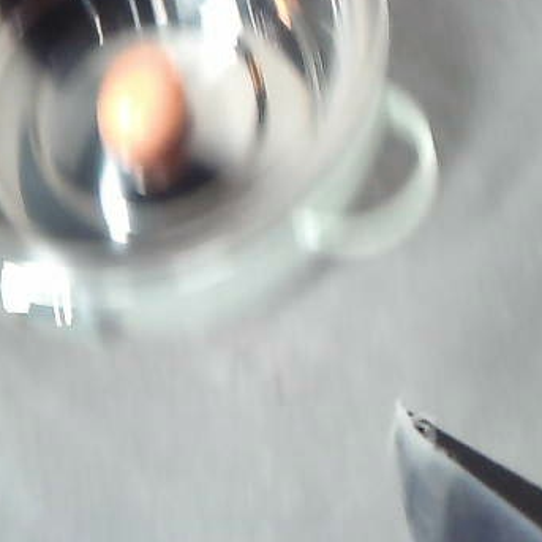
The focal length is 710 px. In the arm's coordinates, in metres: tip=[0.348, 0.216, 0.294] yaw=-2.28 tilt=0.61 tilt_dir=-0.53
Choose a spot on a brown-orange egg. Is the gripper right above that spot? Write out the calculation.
Brown-orange egg: at (139, 103)
Spot straight below the gripper: (255, 447)
Error right in the image ~ -0.058 m
Error up in the image ~ 0.175 m
Image right, in the arm's axes = (cos(yaw), sin(yaw)) = (cos(-2.28), sin(-2.28)) = (-0.651, -0.759)
Image up, in the arm's axes = (-sin(yaw), cos(yaw)) = (0.759, -0.651)
Move = error right * image right + error up * image up = -0.058 * (-0.651, -0.759) + 0.175 * (0.759, -0.651) = (0.171, -0.070) m
Target = tip + move = (0.348, 0.216) + (0.171, -0.070) = (0.519, 0.146) m
Length of the move = sqrt(0.171**2 + (-0.070)**2) = 0.185 m
Lined up (within 0.02 m)? 0.185 >= 0.02, so no
